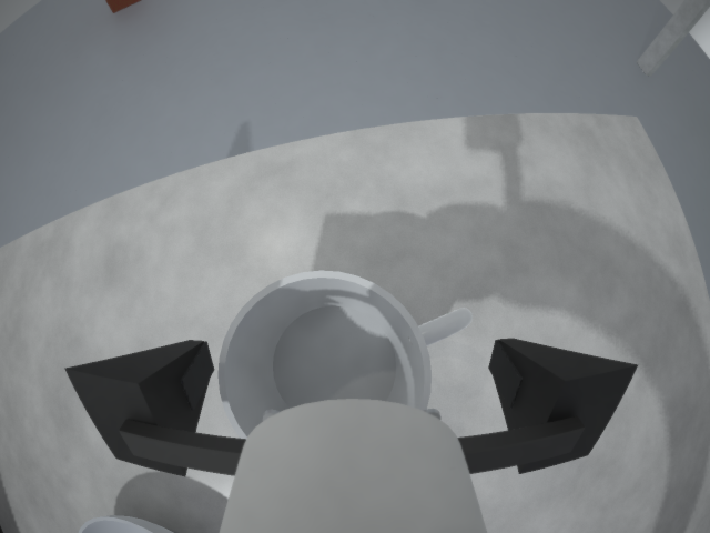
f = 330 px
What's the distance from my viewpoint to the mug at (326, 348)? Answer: 215 millimetres.
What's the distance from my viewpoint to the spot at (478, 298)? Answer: 228 millimetres.
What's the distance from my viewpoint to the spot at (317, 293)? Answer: 172 millimetres.
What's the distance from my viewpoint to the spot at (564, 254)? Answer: 237 millimetres.
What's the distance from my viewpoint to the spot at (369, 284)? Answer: 136 millimetres.
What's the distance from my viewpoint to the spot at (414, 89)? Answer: 1154 millimetres.
